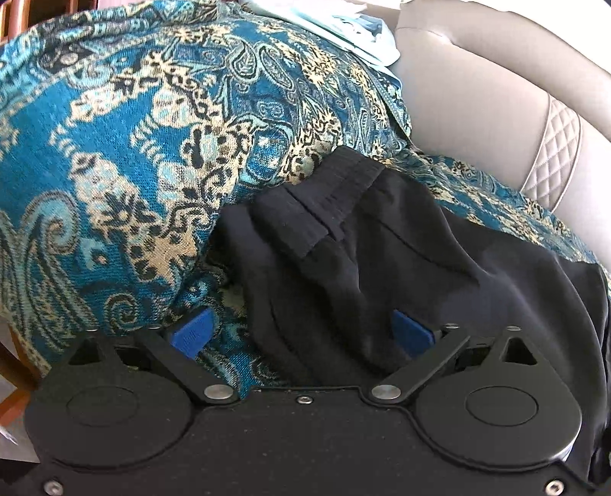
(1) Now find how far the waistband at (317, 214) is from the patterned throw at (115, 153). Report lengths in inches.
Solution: about 4.7 inches
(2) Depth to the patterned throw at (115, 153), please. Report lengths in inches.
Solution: about 4.3 inches
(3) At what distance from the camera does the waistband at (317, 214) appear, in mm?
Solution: about 174 millimetres
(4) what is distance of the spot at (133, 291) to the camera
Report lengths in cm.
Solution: about 11.1 centimetres
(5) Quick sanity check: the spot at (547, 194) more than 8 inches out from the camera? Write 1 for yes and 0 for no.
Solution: 1
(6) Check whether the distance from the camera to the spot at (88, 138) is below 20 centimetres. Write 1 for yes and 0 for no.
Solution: 1
